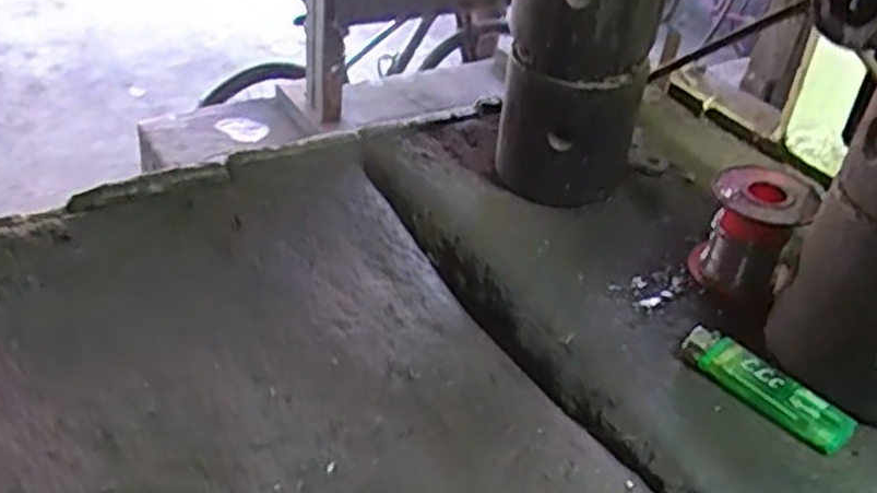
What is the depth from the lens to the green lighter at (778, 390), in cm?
37.6
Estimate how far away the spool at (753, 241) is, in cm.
43.7
